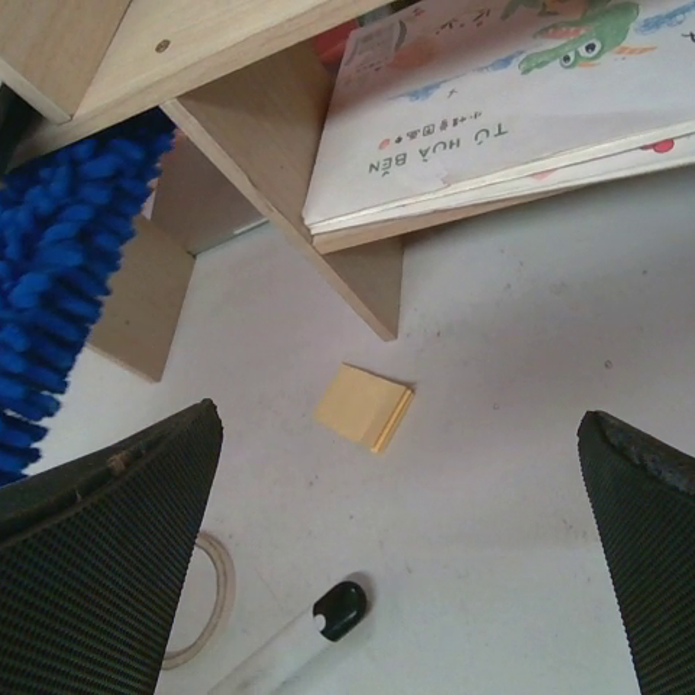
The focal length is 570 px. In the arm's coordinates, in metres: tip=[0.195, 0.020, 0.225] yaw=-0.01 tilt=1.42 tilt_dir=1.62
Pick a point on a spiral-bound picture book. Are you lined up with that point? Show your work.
Spiral-bound picture book: pixel (469, 102)
Where the gripper would land if lowered vertically: (565, 567)
Error right in the picture ≈ 0.004 m
Error up in the picture ≈ 0.231 m
Picture right, in the arm's axes = (cos(yaw), sin(yaw)) = (cos(-0.01), sin(-0.01)) = (1.000, -0.010)
Picture up, in the arm's axes = (-sin(yaw), cos(yaw)) = (0.010, 1.000)
Move = error right × picture right + error up × picture up = 0.004 × (1.000, -0.010) + 0.231 × (0.010, 1.000) = (0.006, 0.231) m
Goal = tip + move = (0.195, 0.020) + (0.006, 0.231) = (0.201, 0.251) m
Length of the move = √(0.006² + 0.231²) = 0.231 m
Lined up (within 0.02 m)? 0.231 ≥ 0.02, so no
